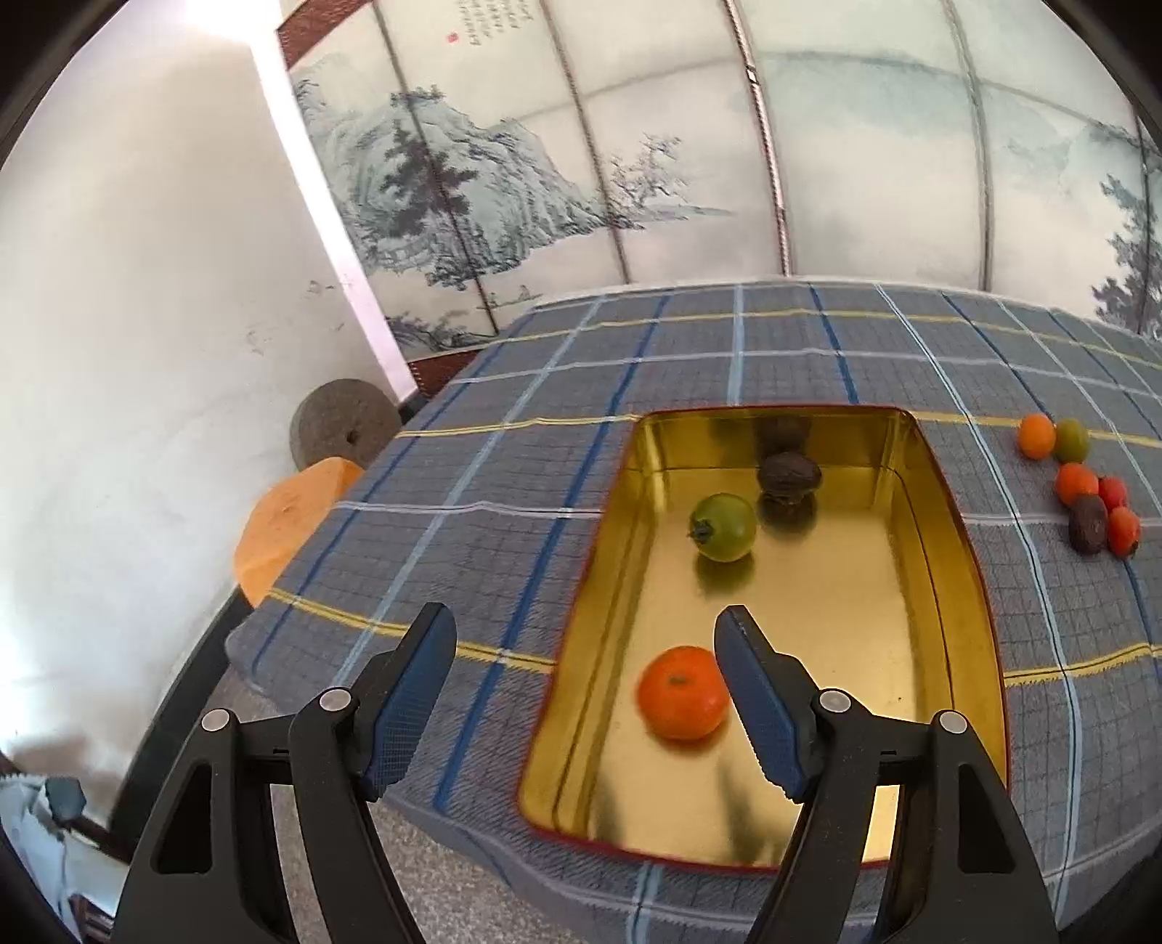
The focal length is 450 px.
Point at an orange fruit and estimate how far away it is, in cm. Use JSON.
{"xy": [683, 699], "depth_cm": 15.4}
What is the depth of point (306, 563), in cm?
33.1
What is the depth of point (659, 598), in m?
0.23
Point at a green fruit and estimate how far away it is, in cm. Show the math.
Pixel: (724, 519)
Endpoints: (722, 493), (722, 562)
Size in the image = 562 − 493 = 69 px
Physical size ≈ 3.5 cm
Depth = focal length × physical size ÷ size in the image = 450 × 3.5 ÷ 69 = 22.8 cm
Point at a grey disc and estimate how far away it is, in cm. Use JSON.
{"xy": [348, 417], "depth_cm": 143.2}
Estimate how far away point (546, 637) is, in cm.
22.7
